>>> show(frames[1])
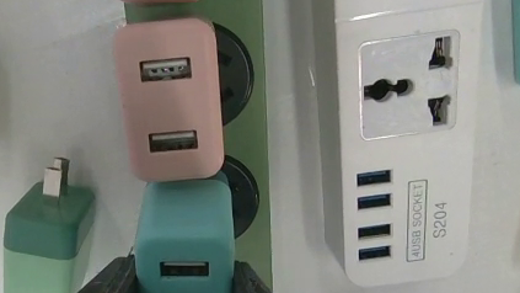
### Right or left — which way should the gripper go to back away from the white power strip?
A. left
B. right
A.

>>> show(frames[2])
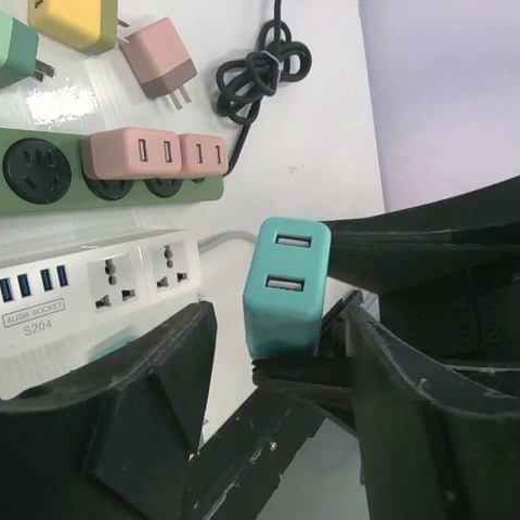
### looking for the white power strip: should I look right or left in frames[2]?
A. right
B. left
B.

